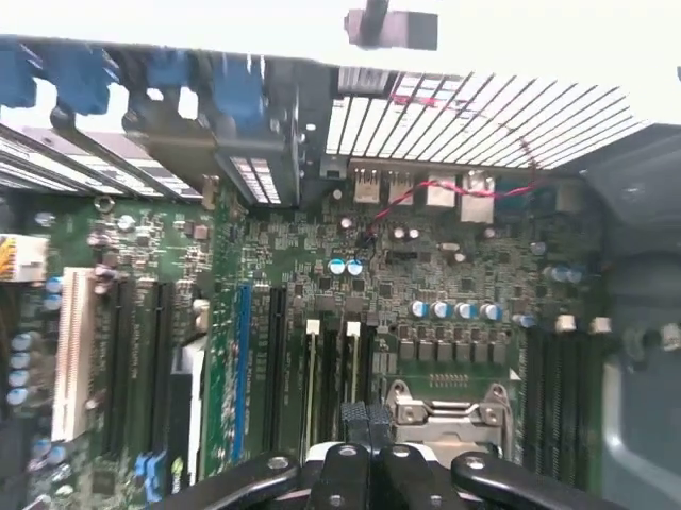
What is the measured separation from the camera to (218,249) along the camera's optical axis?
16.0 cm

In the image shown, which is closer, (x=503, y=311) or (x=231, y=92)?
(x=231, y=92)

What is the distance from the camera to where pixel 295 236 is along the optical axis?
23.2 centimetres

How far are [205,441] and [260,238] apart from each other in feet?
0.357

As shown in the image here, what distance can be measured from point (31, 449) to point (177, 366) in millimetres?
119

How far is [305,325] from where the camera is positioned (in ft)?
0.755

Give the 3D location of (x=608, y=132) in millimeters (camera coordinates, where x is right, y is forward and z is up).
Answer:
(99, 153, 47)

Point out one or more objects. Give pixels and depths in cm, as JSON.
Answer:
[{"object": "motherboard", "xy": [426, 267], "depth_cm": 23.6}]

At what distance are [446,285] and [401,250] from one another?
3.3 centimetres

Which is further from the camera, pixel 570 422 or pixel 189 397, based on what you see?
pixel 570 422

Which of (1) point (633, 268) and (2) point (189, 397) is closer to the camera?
(2) point (189, 397)

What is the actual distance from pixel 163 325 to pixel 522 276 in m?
0.199

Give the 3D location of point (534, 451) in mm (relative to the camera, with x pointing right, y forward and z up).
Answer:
(110, 235, -107)

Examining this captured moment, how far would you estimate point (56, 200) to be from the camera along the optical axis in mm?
223

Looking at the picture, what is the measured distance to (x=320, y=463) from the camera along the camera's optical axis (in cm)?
11.0

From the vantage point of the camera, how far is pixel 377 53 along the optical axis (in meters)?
0.083

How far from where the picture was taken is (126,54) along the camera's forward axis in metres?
0.108

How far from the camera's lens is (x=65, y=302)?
0.683 feet
